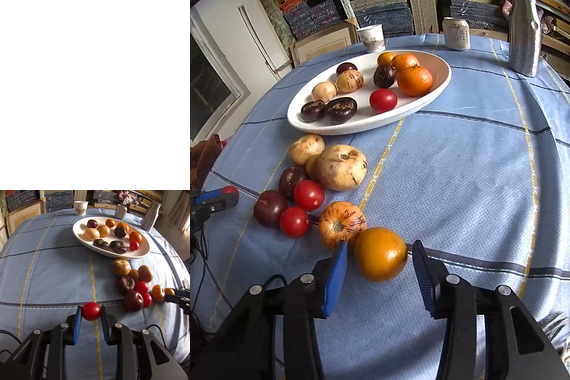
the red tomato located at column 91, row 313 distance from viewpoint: 10.6 centimetres
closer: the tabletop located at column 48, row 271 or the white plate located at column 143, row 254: the tabletop
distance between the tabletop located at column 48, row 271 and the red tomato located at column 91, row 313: 14.3 centimetres
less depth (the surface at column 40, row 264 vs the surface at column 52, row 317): the surface at column 52, row 317
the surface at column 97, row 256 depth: 22.2 centimetres
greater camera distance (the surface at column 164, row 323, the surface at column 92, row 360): the surface at column 164, row 323
